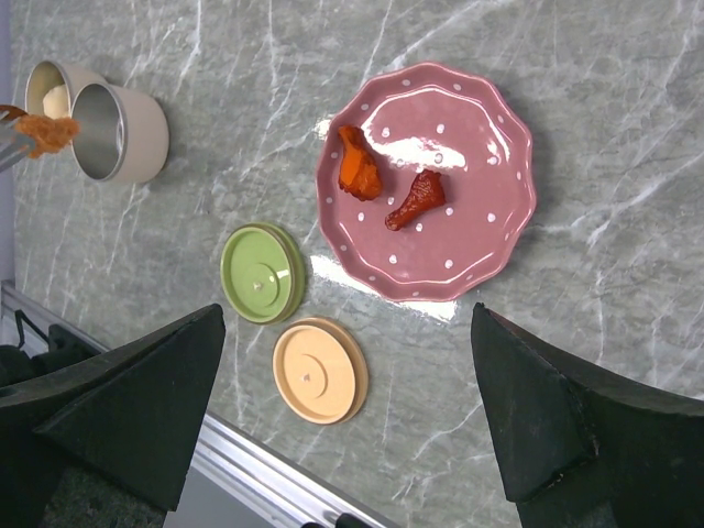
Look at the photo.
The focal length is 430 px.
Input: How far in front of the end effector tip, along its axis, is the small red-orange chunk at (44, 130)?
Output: 27.8 centimetres.
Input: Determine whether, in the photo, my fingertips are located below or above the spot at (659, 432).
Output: The fingertips appear above the spot at (659, 432) in the photo.
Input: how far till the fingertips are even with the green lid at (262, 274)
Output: 20.8 centimetres from the fingertips.
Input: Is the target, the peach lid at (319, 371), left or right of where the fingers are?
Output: From what I can see, left.
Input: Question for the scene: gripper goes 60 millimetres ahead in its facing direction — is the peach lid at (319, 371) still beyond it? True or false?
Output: true
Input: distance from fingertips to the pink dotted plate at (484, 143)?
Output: My estimate: 24.2 centimetres.
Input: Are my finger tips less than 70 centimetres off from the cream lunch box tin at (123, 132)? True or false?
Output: true
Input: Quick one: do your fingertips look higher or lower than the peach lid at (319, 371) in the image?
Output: The fingertips are higher in the image.
